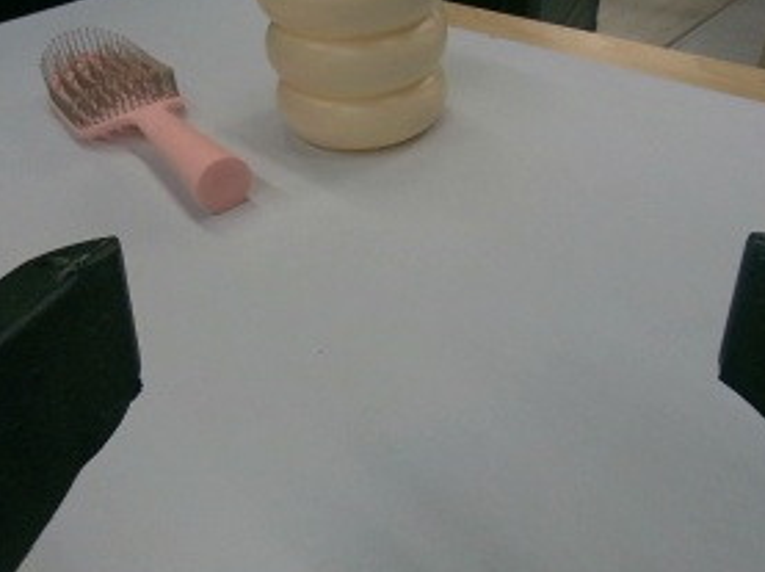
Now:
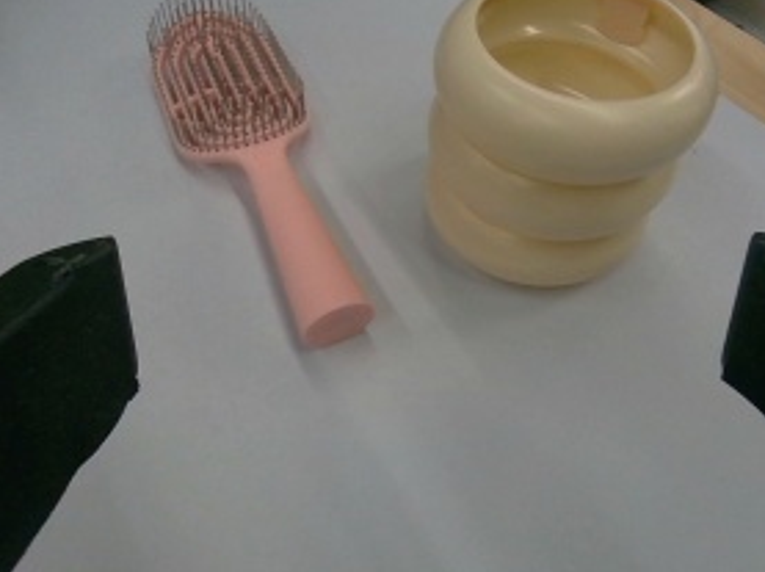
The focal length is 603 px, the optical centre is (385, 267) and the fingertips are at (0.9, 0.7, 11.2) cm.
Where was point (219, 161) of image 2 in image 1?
[114, 127]
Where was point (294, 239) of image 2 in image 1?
[178, 139]
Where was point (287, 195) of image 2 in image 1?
[169, 125]
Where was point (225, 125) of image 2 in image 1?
[113, 102]
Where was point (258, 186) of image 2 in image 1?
[146, 128]
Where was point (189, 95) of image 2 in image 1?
[81, 95]
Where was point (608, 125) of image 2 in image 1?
out of view
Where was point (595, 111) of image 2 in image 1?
out of view
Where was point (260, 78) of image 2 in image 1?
[136, 69]
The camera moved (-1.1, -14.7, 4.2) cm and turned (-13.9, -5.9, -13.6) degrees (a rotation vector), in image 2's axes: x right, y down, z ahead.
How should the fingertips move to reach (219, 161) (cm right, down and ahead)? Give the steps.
Match in image 1: (114, 127)
Lens distortion: small
Corrected for the turn = (114, 127) rotated by (13.9, 5.9, 13.6) degrees = (222, -89)
Shift in y = -89 - 161 = -250 px
Pixels from centre = -89 - 267 = -356 px
Depth = (focal length * move down - pixels from centre * move ahead) / shift = (603 * (-14.7) - (-356) * 4.2) / (-250) = (-8864.1 - (-1495.2)) / (-250) = -7368.9 / (-250) = 29.5 cm
Right of the camera = (x - centre x) * depth / focal length = (219 - 385) * 29.5 / 603 = -8.1 cm
Down from the camera = (y - centre y) * depth / focal length = (161 - 267) * 29.5 / 603 = -5.2 cm
Offset = (right, down, depth) - fingertips = (-8.1, -5.2, 29.5) - (0.9, 0.7, 11.2) = (-9.0, -5.9, 18.3) cm
If I closed now, would that point be between the fingertips? no
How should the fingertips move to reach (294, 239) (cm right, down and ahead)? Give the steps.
Match in image 1: (178, 139)
Lens distortion: small
Corrected for the turn = (178, 139) rotated by (13.9, 5.9, 13.6) degrees = (285, -61)
Shift in y = -61 - 239 = -300 px
Pixels from centre = -61 - 267 = -328 px
Depth = (focal length * move down - pixels from centre * move ahead) / shift = (603 * (-14.7) - (-328) * 4.2) / (-300) = (-8864.1 - (-1377.6)) / (-300) = -7486.5 / (-300) = 25.0 cm
Right of the camera = (x - centre x) * depth / focal length = (294 - 385) * 25.0 / 603 = -3.8 cm
Down from the camera = (y - centre y) * depth / focal length = (239 - 267) * 25.0 / 603 = -1.2 cm
Offset = (right, down, depth) - fingertips = (-3.8, -1.2, 25.0) - (0.9, 0.7, 11.2) = (-4.7, -1.9, 13.8) cm
If I closed now, would that point be between the fingertips? no
